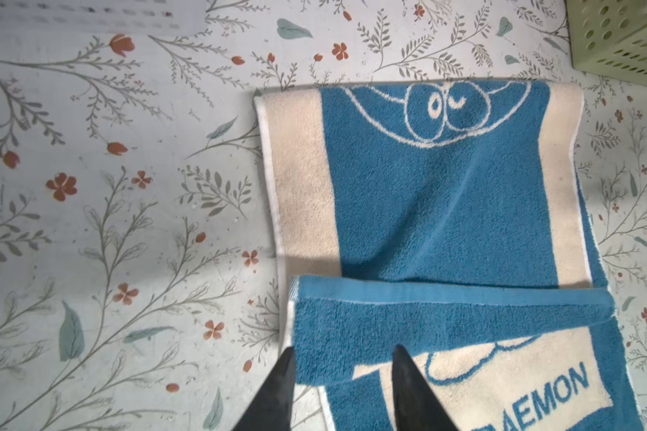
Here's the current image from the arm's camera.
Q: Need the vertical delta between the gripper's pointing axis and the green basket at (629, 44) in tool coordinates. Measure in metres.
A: up 0.129 metres
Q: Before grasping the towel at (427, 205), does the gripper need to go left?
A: no
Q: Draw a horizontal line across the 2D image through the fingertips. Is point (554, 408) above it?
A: no
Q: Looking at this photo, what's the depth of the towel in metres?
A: 0.221 metres
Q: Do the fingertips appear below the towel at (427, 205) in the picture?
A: yes
